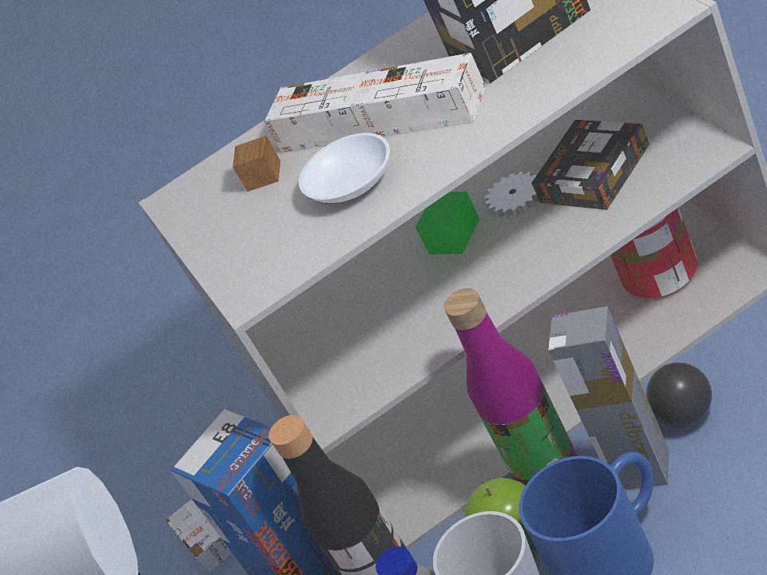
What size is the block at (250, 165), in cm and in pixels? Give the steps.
Real span ≈ 4.0 cm
Opposite edges: (234, 171), (278, 156)
Apparent span = √((278 − 234)² + (171 − 156)²) = 46 px
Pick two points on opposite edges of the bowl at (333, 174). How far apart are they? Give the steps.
Real span ≈ 8.0 cm
Opposite edges: (301, 191), (389, 147)
Apparent span = √((389 − 301)² + (191 − 147)²) = 98 px
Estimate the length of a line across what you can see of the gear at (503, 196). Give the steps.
Real span ≈ 4.6 cm
Opposite edges: (486, 199), (533, 191)
Apparent span = √((533 − 486)² + (199 − 191)²) = 48 px
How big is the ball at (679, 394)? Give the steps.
Real span ≈ 5.6 cm
Opposite edges: (667, 364), (692, 424)
Apparent span = √((692 − 667)² + (424 − 364)²) = 65 px
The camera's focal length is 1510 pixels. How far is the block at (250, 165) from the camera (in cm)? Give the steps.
Distance from the camera = focal length × real span / apparent span = 1510 × 4.0 / 46 = 131.3 cm
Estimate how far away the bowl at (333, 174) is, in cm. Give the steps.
Distance from the camera = focal length × real span / apparent span = 1510 × 8.0 / 98 = 123.3 cm
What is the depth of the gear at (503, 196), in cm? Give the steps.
Distance from the camera = focal length × real span / apparent span = 1510 × 4.6 / 48 = 144.7 cm
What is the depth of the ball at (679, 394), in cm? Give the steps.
Distance from the camera = focal length × real span / apparent span = 1510 × 5.6 / 65 = 130.1 cm
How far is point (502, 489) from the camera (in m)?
1.278
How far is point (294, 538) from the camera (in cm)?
126.6
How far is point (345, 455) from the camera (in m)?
1.463
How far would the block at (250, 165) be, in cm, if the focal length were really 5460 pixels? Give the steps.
Distance from the camera = focal length × real span / apparent span = 5460 × 4.0 / 46 = 474.8 cm
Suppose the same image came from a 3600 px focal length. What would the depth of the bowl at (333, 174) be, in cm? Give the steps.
Distance from the camera = focal length × real span / apparent span = 3600 × 8.0 / 98 = 293.9 cm
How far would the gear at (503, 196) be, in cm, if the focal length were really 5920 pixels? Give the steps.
Distance from the camera = focal length × real span / apparent span = 5920 × 4.6 / 48 = 567.3 cm
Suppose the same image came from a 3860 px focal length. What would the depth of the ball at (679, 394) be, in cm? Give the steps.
Distance from the camera = focal length × real span / apparent span = 3860 × 5.6 / 65 = 332.6 cm
